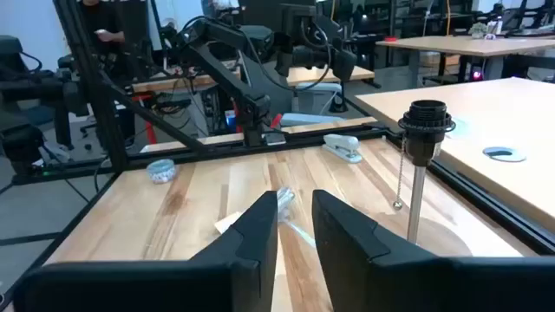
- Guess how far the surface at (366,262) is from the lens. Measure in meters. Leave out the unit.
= 0.06
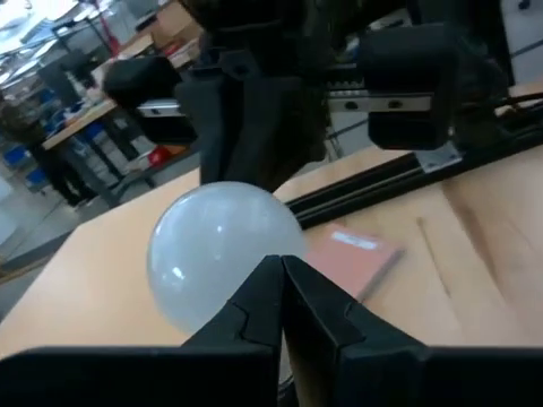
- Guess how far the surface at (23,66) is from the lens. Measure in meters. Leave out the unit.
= 4.32
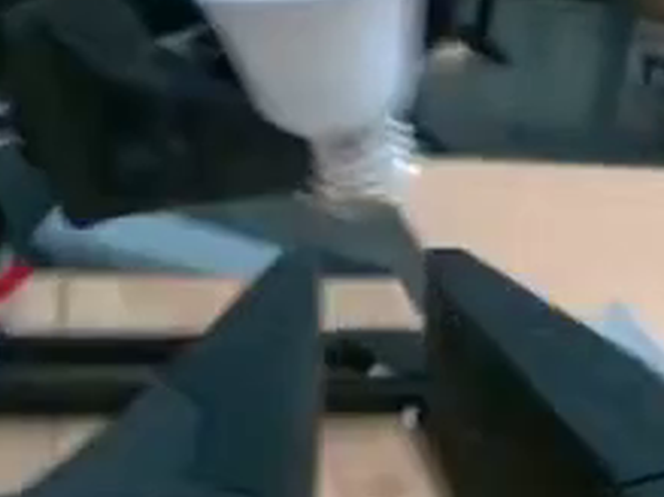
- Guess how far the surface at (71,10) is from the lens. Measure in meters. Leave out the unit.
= 0.22
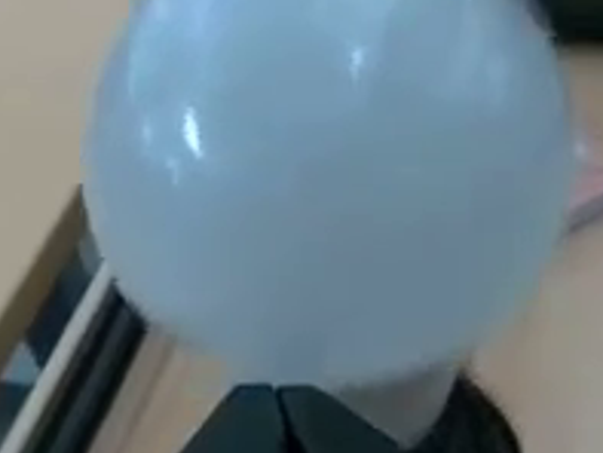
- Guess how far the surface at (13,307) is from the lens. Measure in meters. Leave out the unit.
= 0.49
